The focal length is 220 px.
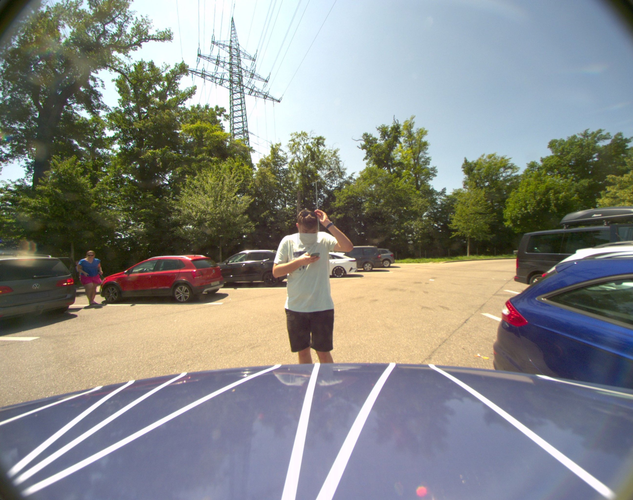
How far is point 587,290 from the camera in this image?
1454mm

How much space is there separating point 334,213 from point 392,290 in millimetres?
18967

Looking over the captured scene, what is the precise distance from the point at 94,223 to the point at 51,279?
907cm

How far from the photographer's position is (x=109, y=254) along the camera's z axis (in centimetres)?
1903

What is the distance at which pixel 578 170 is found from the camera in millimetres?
44951

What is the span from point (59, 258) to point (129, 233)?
4.60 meters

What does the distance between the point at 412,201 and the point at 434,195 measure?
14.9 metres

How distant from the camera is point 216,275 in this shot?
7.79 meters

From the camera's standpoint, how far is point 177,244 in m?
20.3

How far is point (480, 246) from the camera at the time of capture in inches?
1424

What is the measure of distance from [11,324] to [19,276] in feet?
4.03

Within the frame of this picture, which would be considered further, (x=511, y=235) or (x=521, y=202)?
(x=511, y=235)

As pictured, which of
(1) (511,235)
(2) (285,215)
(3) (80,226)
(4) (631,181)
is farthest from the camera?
(1) (511,235)

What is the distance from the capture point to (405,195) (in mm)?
31740

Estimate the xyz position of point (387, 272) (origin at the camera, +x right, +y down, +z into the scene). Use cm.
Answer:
(459, 133, 1467)

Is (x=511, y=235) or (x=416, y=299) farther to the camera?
(x=511, y=235)

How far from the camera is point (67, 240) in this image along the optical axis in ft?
39.8

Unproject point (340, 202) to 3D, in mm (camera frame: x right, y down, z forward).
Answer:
(2804, -6299, 27904)

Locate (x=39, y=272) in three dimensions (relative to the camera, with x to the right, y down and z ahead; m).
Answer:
(-7.04, 0.51, 5.62)

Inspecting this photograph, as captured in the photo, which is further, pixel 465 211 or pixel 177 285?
pixel 465 211

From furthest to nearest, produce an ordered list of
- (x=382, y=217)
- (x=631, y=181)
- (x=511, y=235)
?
(x=511, y=235), (x=382, y=217), (x=631, y=181)

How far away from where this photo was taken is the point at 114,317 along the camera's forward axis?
6.05 metres

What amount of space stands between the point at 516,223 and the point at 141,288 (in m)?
34.5
